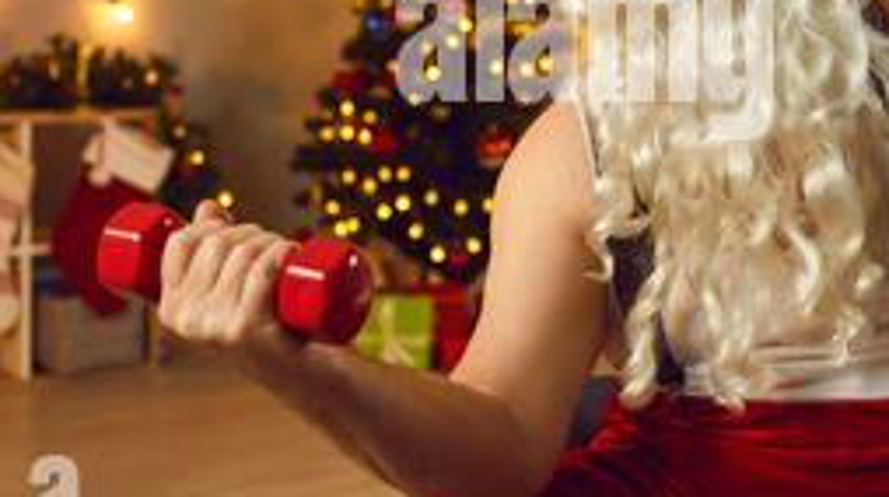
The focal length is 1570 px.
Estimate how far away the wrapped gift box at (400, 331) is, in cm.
472.7
